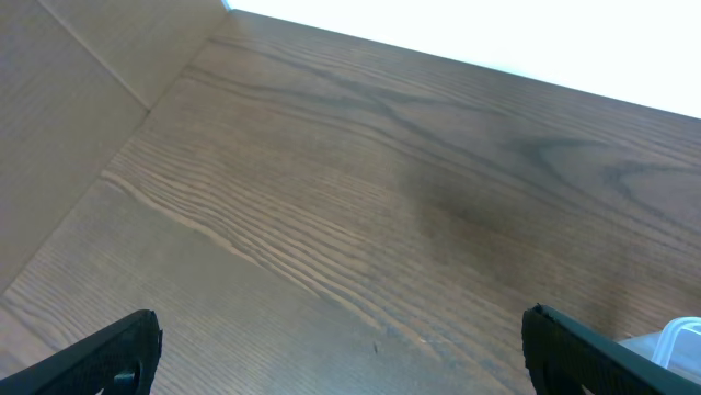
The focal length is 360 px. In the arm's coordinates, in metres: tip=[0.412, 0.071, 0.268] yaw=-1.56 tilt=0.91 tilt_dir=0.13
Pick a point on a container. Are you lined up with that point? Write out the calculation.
Container: pixel (677, 337)
Where the gripper would land if it went straight down: (393, 357)
Offset right in the picture ~ 0.187 m
Offset up in the picture ~ 0.009 m
Picture right, in the arm's axes = (cos(yaw), sin(yaw)) = (cos(-1.56), sin(-1.56)) = (0.011, -1.000)
Picture up, in the arm's axes = (-sin(yaw), cos(yaw)) = (1.000, 0.011)
Move = offset right * picture right + offset up * picture up = 0.187 * (0.011, -1.000) + 0.009 * (1.000, 0.011) = (0.011, -0.187) m
Target = tip + move = (0.412, 0.071) + (0.011, -0.187) = (0.423, -0.116) m
Distance to move = sqrt(0.011**2 + (-0.187)**2) = 0.187 m
Lined up (within 0.02 m)? 0.187 >= 0.02, so no
